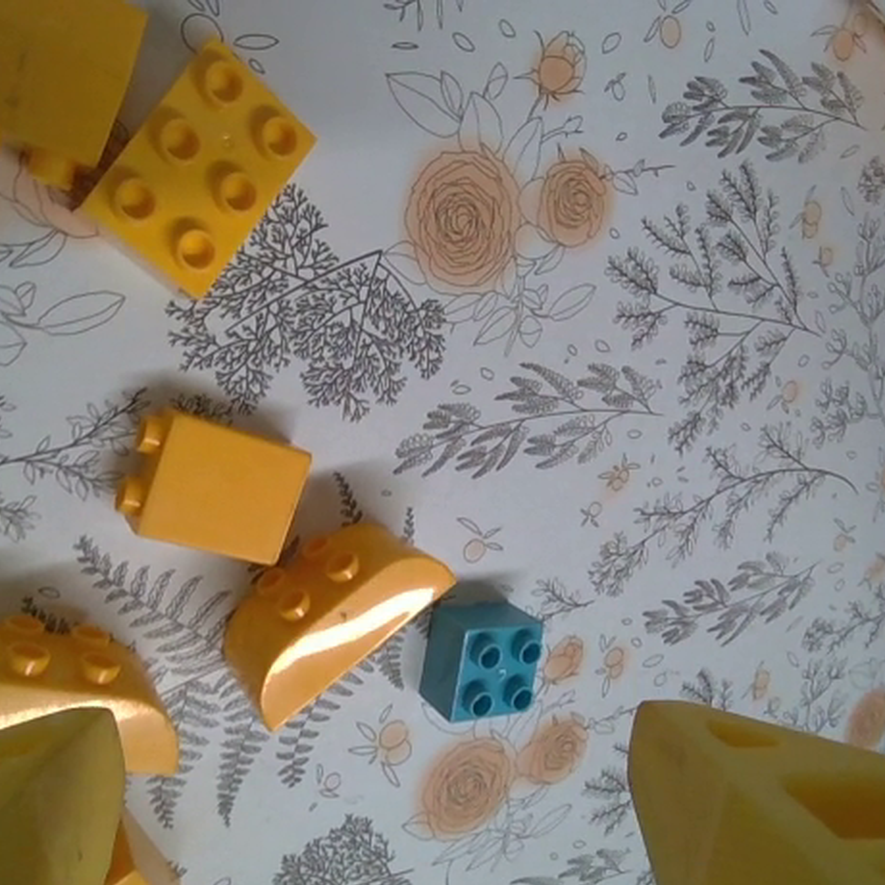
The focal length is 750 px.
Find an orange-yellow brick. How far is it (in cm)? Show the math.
Pixel: (199, 174)
Edges: (138, 255), (266, 89)
Apparent span = sqrt((266 - 138)^2 + (255 - 89)^2) = 210 px
Physical span ≈ 4.7 cm
Distance from the camera = focal length * physical span / apparent span = 750 * 4.7 / 210 = 16.8 cm
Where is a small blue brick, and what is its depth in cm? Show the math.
Pixel: (481, 655)
Edges: (473, 717), (491, 603)
Apparent span = sqrt((491 - 473)^2 + (717 - 603)^2) = 115 px
Physical span ≈ 3.6 cm
Distance from the camera = focal length * physical span / apparent span = 750 * 3.6 / 115 = 23.5 cm
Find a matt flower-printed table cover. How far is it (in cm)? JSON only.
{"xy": [601, 299], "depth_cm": 24.9}
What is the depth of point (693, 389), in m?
0.279
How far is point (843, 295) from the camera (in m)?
0.308
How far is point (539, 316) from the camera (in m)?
0.239
